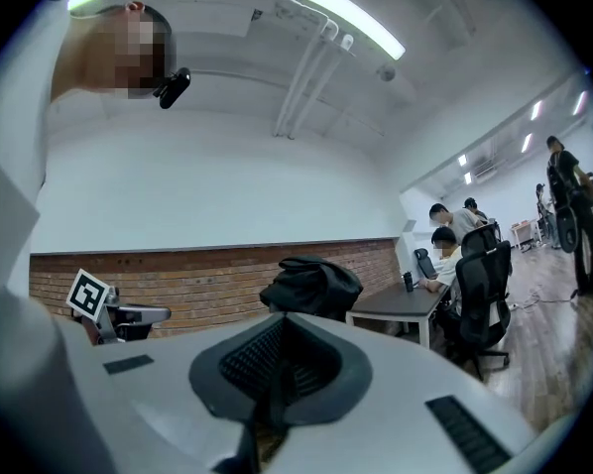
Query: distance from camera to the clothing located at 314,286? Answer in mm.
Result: About 462 mm.
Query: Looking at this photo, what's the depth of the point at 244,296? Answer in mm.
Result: Roughly 1038 mm.
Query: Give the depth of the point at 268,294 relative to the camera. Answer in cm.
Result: 54.0 cm.
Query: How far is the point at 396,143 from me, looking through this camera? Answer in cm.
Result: Close to 200.7 cm.
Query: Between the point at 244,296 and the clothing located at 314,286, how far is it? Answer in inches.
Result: It's about 30.8 in.
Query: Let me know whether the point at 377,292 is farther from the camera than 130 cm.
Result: Yes
